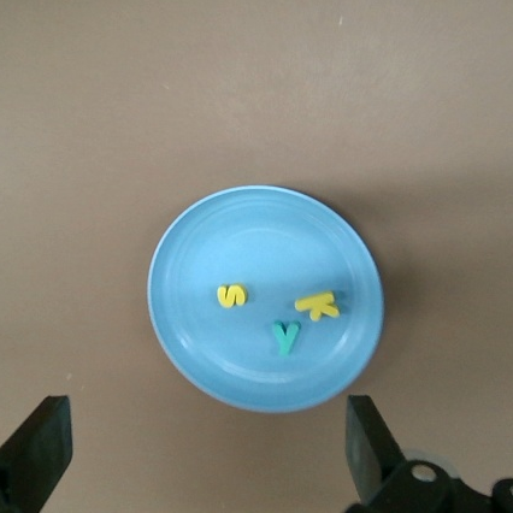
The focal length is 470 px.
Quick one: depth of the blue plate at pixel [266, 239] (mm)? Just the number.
396
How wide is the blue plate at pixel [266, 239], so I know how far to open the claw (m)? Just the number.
0.196
